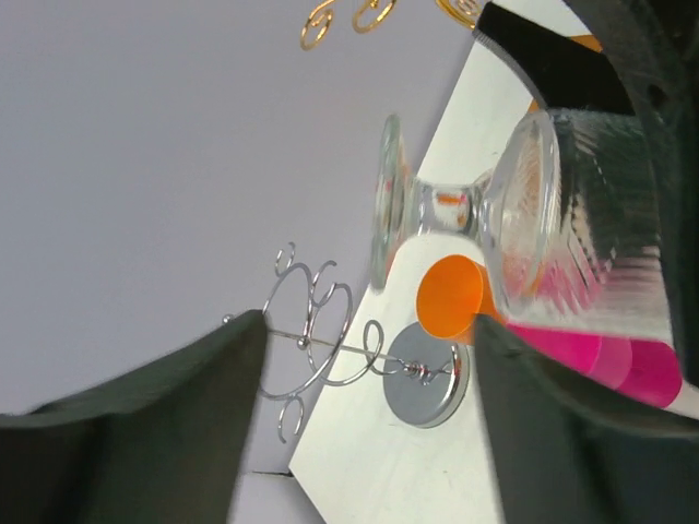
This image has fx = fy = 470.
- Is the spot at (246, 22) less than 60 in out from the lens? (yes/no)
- Yes.
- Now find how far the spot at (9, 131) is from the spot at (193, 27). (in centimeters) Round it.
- 24 cm.
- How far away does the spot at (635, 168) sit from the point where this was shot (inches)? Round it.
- 5 in.
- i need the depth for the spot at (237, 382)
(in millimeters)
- 119 mm.
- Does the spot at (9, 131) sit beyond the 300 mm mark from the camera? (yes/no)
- Yes.
